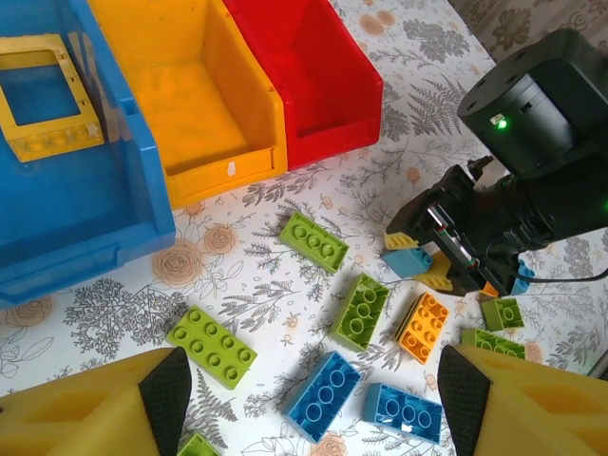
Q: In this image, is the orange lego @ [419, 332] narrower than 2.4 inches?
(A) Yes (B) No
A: A
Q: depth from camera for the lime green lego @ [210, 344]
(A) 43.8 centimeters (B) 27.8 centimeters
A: B
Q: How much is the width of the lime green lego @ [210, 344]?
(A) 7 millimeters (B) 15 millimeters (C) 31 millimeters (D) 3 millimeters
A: C
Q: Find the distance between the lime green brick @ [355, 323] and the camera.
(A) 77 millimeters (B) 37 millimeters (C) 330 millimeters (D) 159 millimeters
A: C
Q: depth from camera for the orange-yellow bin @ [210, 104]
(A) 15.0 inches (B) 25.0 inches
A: A
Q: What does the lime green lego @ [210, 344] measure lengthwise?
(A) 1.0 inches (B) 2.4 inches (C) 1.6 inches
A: B
